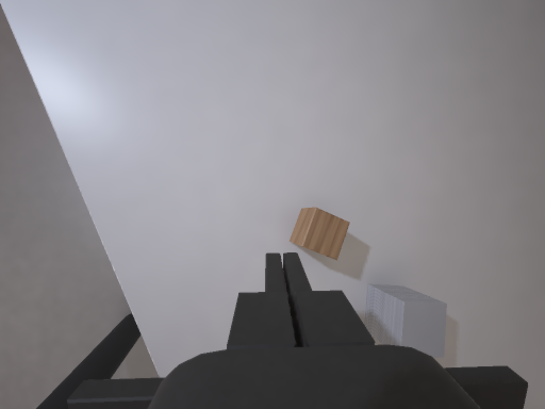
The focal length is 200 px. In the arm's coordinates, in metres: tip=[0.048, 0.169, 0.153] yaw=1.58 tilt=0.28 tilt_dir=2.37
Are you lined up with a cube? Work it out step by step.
Cube: pixel (319, 231)
Where the gripper would land: (258, 246)
Gap right in the picture: about 0.057 m
Gap up in the picture: about 0.018 m
Picture right, in the arm's axes = (cos(yaw), sin(yaw)) = (cos(1.58), sin(1.58)) = (-0.009, 1.000)
Picture up, in the arm's axes = (-sin(yaw), cos(yaw)) = (-1.000, -0.009)
Move = gap right * picture right + gap up * picture up = 0.057 * (-0.009, 1.000) + 0.018 * (-1.000, -0.009) = (-0.019, 0.057) m
Target = tip + move = (0.048, 0.169) + (-0.019, 0.057) = (0.029, 0.226) m
Length of the move = sqrt((-0.019)^2 + 0.057^2) = 0.060 m
Lined up (within 0.02 m)? 0.060 >= 0.02, so no
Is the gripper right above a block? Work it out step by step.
Block: pixel (406, 318)
Where the gripper would land: (258, 246)
Gap right in the picture: about 0.144 m
Gap up in the picture: about -0.073 m
Picture right, in the arm's axes = (cos(yaw), sin(yaw)) = (cos(1.58), sin(1.58)) = (-0.009, 1.000)
Picture up, in the arm's axes = (-sin(yaw), cos(yaw)) = (-1.000, -0.009)
Move = gap right * picture right + gap up * picture up = 0.144 * (-0.009, 1.000) + (-0.073) * (-1.000, -0.009) = (0.072, 0.145) m
Target = tip + move = (0.048, 0.169) + (0.072, 0.145) = (0.120, 0.314) m
Length of the move = sqrt(0.072^2 + 0.145^2) = 0.162 m
Lined up (within 0.02 m)? 0.162 >= 0.02, so no
